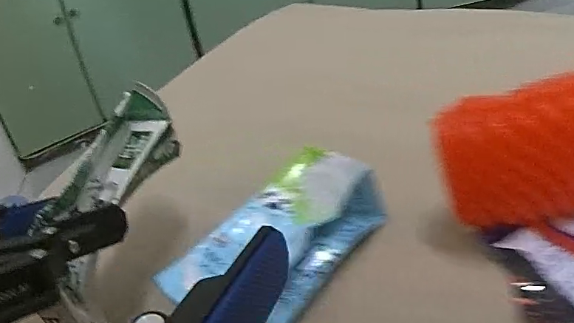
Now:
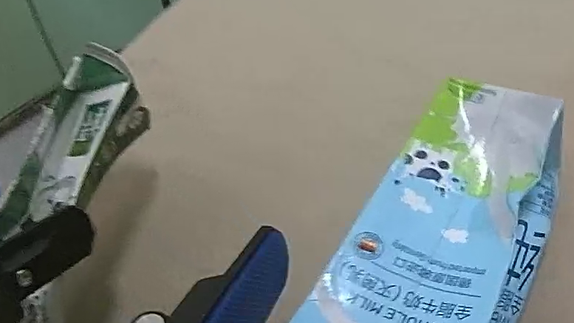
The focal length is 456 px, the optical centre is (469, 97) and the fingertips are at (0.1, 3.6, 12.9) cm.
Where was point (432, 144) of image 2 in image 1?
[282, 188]
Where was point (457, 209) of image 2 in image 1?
[286, 231]
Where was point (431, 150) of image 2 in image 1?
[280, 191]
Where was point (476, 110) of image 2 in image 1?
[316, 168]
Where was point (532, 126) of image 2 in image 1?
[346, 183]
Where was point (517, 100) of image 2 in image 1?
[344, 163]
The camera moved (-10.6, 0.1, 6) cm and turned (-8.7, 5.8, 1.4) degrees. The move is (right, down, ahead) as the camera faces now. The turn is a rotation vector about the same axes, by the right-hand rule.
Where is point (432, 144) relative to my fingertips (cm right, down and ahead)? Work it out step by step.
Match in image 1: (282, 188)
Lens distortion: too large to triangulate
Depth by eye ≈ 14.5 cm
Right of the camera = (x - centre x) * depth / focal length = (432 - 469) * 14.5 / 456 = -1.2 cm
Down from the camera = (y - centre y) * depth / focal length = (144 - 97) * 14.5 / 456 = 1.5 cm
Offset = (right, down, depth) - fingertips = (-1.2, 1.5, 14.5) - (0.1, 3.6, 12.9) = (-1.3, -2.1, 1.6) cm
Would closing now pinch that exact spot? no
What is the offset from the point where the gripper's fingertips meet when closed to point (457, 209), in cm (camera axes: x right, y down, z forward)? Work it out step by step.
Match in image 1: (286, 231)
Lens distortion: too large to triangulate
Depth by eye ≈ 12.7 cm
Right of the camera = (x - centre x) * depth / focal length = (457 - 469) * 12.7 / 456 = -0.3 cm
Down from the camera = (y - centre y) * depth / focal length = (209 - 97) * 12.7 / 456 = 3.1 cm
Offset = (right, down, depth) - fingertips = (-0.3, 3.1, 12.7) - (0.1, 3.6, 12.9) = (-0.4, -0.5, -0.2) cm
Would closing now pinch that exact spot? yes
